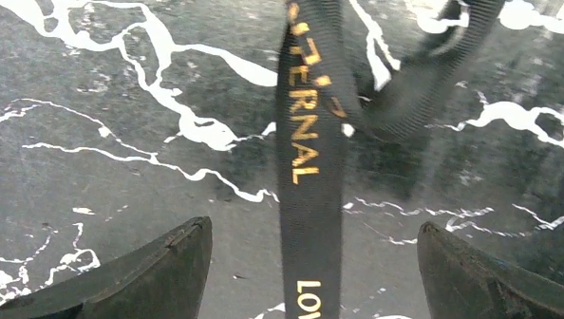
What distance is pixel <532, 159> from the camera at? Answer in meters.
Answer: 0.146m
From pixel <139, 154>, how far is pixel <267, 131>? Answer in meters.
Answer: 0.049m
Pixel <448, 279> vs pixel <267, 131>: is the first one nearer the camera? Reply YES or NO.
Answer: YES
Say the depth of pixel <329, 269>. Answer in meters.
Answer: 0.173m
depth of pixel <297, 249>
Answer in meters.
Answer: 0.170m
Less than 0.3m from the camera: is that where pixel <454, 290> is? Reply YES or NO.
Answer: YES
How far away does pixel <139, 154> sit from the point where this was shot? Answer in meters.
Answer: 0.159m
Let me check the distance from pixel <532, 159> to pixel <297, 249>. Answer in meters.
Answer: 0.098m
